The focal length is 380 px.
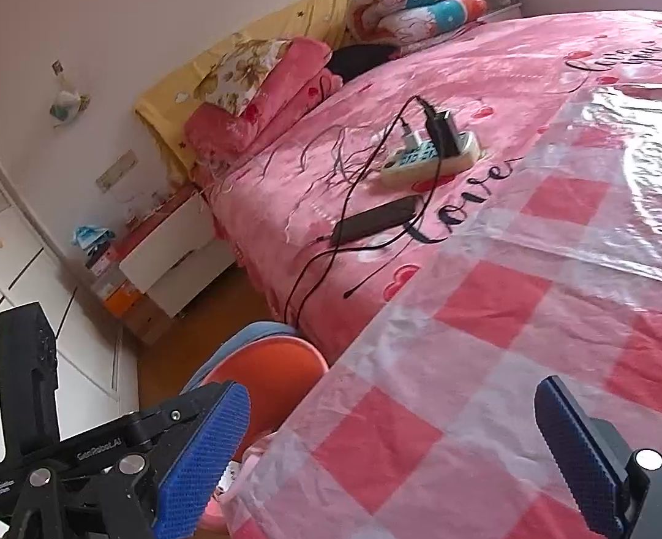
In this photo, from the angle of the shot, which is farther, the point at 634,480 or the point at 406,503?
the point at 406,503

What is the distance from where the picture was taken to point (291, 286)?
0.613 metres

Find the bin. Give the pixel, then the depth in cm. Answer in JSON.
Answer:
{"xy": [269, 358], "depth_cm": 42.9}

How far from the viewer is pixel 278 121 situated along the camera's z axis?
148.8 centimetres

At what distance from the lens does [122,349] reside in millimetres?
1737

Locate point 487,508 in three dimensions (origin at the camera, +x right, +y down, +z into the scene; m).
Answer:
(0.062, 0.102, 0.127)

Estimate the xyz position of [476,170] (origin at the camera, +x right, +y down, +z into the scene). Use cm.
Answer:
(21.6, -15.2, 52.9)

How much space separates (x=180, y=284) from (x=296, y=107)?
971mm

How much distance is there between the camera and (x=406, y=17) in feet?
5.237

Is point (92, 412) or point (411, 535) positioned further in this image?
point (92, 412)

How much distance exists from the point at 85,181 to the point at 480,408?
84.40 inches

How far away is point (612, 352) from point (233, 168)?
59.05 inches

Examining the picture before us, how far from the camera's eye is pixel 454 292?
232 mm

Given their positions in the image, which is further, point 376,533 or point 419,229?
point 419,229

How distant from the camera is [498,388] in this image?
0.167 metres

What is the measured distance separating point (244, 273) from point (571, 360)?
1749mm

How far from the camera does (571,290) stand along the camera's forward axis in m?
0.182

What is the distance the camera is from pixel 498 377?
0.172 m
